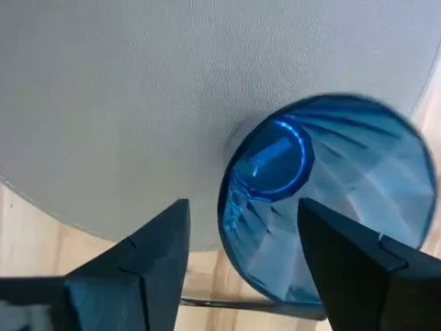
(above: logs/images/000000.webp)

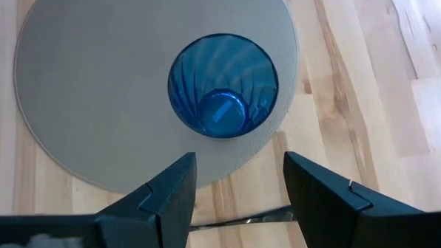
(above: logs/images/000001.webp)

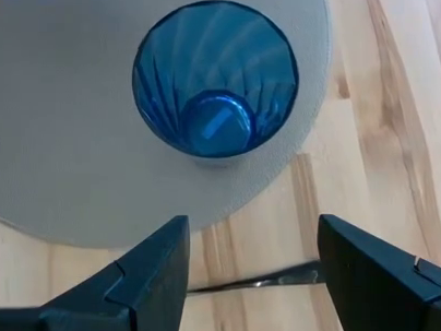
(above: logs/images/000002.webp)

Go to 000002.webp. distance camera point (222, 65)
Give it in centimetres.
approx. 26.2 centimeters

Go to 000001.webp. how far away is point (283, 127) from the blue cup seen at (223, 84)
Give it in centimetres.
approx. 9.1 centimeters

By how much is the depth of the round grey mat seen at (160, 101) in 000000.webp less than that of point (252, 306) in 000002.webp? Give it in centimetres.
6.5 centimeters

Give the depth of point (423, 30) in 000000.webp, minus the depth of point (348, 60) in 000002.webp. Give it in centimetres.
-9.7 centimeters

